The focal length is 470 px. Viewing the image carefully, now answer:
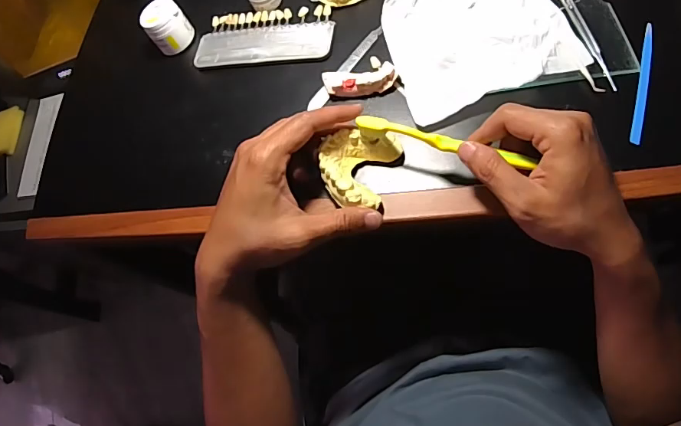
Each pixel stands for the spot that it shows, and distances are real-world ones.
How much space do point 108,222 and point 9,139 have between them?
63.3 cm

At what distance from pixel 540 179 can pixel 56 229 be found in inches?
18.30

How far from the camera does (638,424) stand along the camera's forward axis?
0.333 m

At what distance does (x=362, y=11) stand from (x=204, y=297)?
304 millimetres

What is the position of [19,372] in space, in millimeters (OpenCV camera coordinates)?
(-1160, 590, 1330)

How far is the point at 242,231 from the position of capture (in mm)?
327

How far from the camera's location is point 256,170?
327 millimetres

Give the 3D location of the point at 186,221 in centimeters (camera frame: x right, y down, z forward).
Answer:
(-14.0, 0.9, 41.1)

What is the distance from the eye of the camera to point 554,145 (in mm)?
271

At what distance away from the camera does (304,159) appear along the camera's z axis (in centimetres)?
39.0

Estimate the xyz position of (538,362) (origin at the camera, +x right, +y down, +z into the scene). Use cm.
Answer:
(20.4, 16.1, 44.5)

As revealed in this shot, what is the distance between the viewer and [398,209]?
1.173 feet

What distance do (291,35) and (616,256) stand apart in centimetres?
35.1

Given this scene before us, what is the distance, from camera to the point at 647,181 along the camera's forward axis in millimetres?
317

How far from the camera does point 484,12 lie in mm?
389

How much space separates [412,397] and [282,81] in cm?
32.7

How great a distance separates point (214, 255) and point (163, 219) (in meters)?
0.113

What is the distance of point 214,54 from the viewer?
1.487 ft
